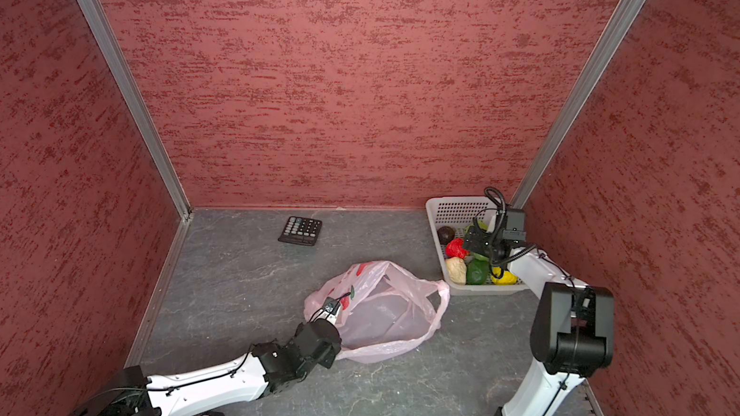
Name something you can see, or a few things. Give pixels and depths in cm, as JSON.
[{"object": "black calculator", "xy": [302, 230], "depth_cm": 115.3}]
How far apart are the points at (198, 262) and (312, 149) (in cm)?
50.9
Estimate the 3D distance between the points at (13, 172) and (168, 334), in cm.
51.2
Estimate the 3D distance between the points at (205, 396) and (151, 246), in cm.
72.5
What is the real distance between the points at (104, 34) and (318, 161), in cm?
61.7
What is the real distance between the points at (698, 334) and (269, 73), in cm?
107.3
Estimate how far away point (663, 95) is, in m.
0.712
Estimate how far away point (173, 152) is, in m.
1.093
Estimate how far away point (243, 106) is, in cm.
96.2
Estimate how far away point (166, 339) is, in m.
0.925
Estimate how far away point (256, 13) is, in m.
0.787
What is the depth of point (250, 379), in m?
0.544
